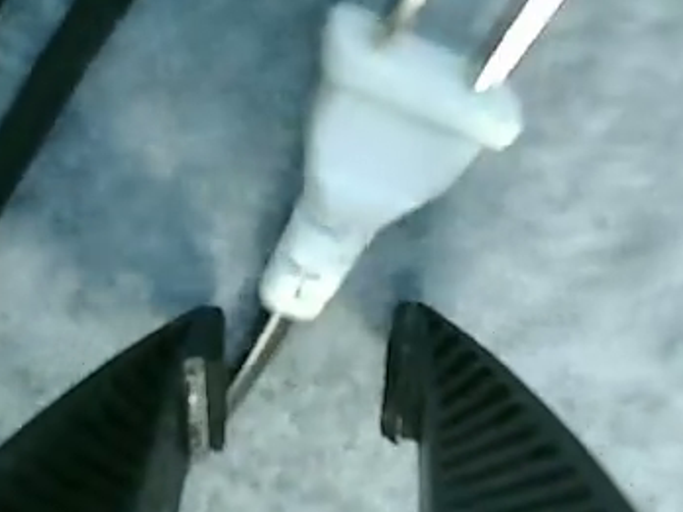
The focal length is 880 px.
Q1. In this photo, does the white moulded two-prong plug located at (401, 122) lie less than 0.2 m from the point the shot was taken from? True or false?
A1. true

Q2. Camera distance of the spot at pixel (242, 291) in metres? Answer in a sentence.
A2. Its depth is about 0.130 m.

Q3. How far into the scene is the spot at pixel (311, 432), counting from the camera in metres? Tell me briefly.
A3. Approximately 0.142 m.

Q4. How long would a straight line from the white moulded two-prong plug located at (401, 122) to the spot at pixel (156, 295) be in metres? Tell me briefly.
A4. Roughly 0.045 m in a straight line.

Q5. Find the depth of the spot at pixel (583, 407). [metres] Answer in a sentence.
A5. It's about 0.142 m away.

